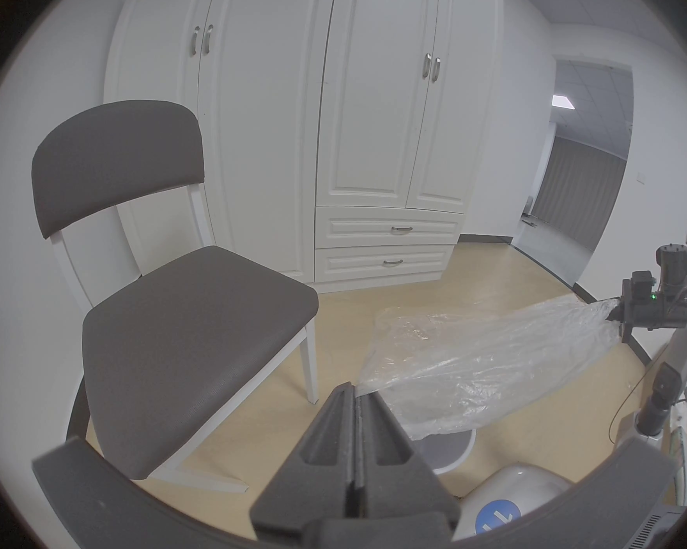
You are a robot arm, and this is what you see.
1. Camera distance of point (378, 98)? Answer in a sentence.
I'd say 0.574 meters.
2. Which of the two, point (314, 355) or point (342, 338), is further from the camera? Answer in a sentence.
Point (342, 338) is the more distant one.
3. In this picture, how far from the camera is point (333, 106)? Answer in a sentence.
I'd say 0.564 meters.
4. I'd like to know the distance between point (342, 338) and point (378, 98). Tell me briefly.
roughly 0.920 meters
5. If you measured straight from point (333, 106) to point (328, 133) with a ruler, what would you get? Tell me briefly.
About 0.095 meters, straight-line.
